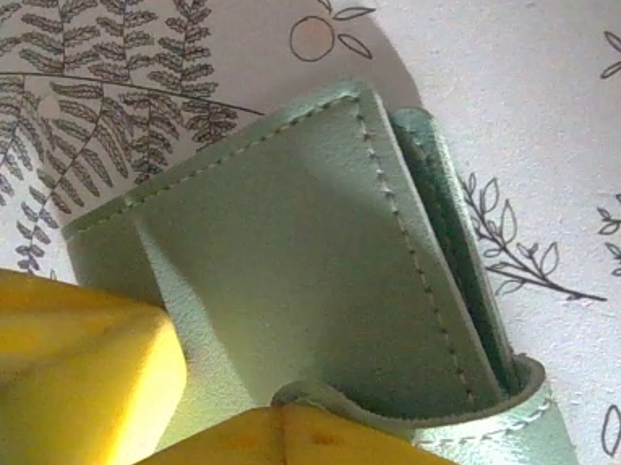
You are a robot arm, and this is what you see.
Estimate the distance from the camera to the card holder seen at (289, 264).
9.8 cm
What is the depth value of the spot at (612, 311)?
9.4 cm
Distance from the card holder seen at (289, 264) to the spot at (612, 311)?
4.7 cm
